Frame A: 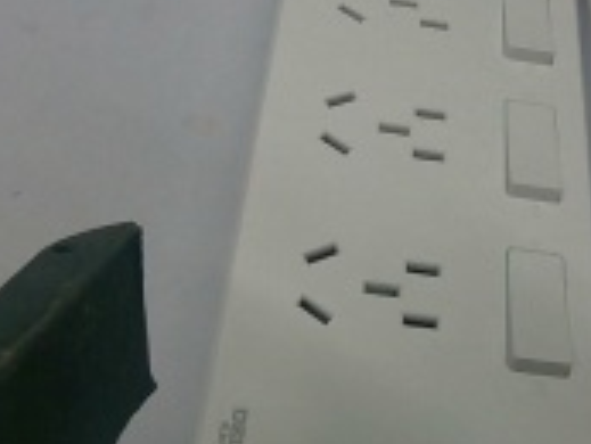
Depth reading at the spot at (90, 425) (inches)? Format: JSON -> {"value_in": 3.3}
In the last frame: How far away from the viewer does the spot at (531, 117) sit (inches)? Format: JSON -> {"value_in": 7.5}
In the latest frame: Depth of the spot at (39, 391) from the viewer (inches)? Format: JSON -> {"value_in": 2.9}
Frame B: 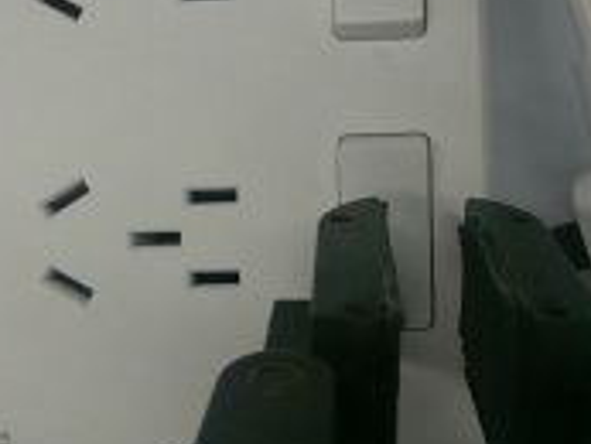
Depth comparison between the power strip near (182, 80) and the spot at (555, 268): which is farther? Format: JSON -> {"value": "power strip near (182, 80)"}
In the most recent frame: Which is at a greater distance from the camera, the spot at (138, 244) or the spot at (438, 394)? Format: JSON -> {"value": "spot at (138, 244)"}
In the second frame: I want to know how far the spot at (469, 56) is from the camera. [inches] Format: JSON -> {"value_in": 4.3}
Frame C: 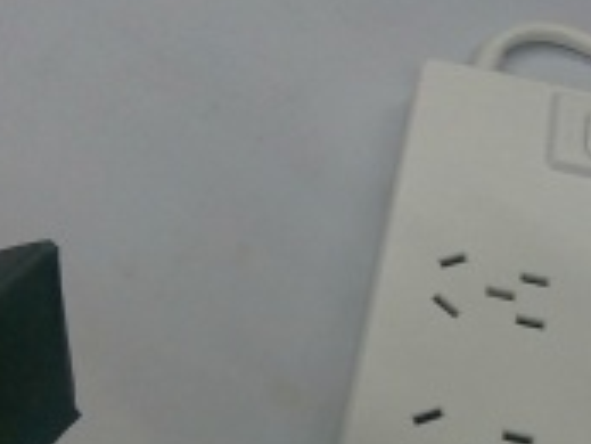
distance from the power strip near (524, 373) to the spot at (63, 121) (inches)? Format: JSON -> {"value_in": 6.6}
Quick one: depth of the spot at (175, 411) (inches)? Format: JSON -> {"value_in": 8.3}
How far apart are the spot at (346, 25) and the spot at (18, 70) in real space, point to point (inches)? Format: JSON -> {"value_in": 4.6}
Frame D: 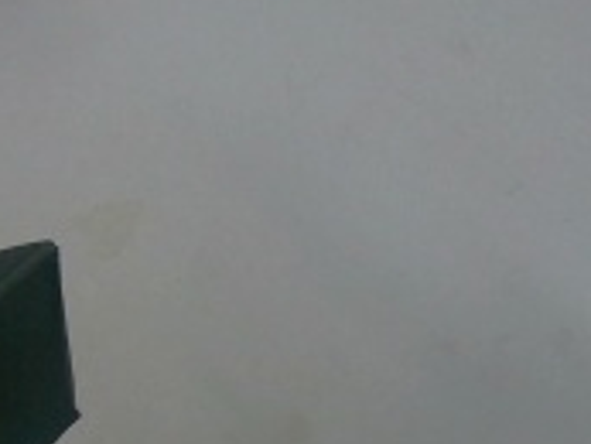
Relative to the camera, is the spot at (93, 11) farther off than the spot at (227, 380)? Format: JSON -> {"value": true}
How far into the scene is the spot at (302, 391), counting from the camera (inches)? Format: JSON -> {"value_in": 8.0}
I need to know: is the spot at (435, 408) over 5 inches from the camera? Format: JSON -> {"value": true}
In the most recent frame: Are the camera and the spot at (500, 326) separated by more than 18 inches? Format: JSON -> {"value": false}
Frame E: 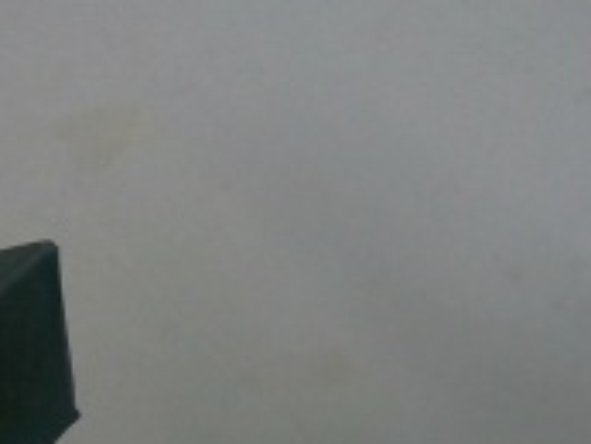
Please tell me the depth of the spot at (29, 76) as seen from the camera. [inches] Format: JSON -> {"value_in": 8.1}
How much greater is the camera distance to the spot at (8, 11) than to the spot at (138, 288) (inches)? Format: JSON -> {"value_in": 2.1}
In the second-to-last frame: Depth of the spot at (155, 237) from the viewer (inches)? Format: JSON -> {"value_in": 9.2}
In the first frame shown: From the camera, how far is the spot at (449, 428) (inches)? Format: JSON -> {"value_in": 5.9}
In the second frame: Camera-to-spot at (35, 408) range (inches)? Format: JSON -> {"value_in": 4.8}
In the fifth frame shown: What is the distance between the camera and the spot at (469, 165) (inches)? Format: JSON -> {"value_in": 7.4}
